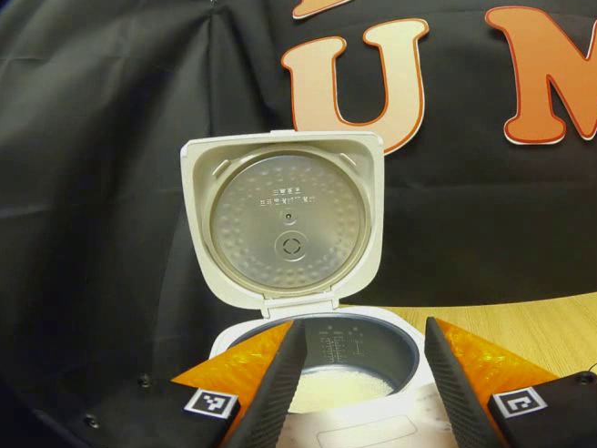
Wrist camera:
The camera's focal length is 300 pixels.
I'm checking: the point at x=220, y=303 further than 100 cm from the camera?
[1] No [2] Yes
1
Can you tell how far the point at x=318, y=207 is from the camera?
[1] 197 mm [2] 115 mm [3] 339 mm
3
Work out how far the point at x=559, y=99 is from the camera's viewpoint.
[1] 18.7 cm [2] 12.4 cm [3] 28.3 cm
3
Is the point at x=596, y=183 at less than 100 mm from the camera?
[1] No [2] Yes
1
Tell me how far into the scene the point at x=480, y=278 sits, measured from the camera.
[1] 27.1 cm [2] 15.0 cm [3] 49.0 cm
3
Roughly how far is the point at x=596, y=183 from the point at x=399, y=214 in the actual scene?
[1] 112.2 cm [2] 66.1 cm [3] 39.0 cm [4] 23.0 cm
3
